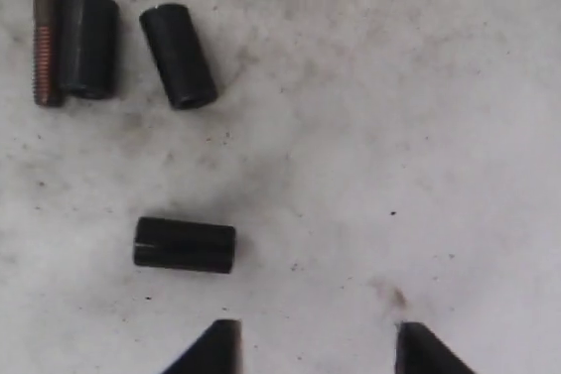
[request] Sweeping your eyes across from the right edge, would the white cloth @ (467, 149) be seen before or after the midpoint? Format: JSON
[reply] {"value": "before"}
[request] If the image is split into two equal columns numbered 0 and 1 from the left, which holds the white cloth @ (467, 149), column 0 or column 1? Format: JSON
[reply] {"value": "column 1"}
